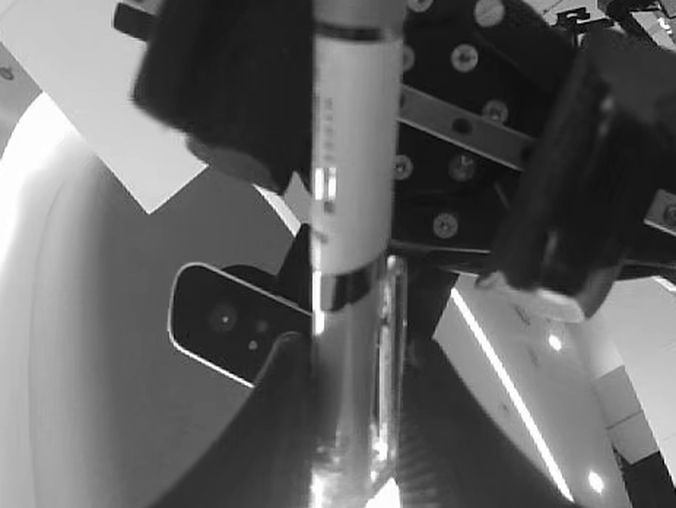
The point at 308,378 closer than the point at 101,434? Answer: Yes
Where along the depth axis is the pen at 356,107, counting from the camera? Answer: Around 9.2cm
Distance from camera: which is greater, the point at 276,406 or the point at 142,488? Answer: The point at 142,488
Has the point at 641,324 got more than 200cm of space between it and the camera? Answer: Yes
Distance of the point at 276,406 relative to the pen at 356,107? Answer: Around 4.0cm
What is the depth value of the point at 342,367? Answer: Around 11.0cm
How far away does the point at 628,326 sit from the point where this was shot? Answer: Around 316.1cm
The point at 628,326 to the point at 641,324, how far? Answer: Around 6.6cm
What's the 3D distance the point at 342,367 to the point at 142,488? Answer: Around 214.7cm
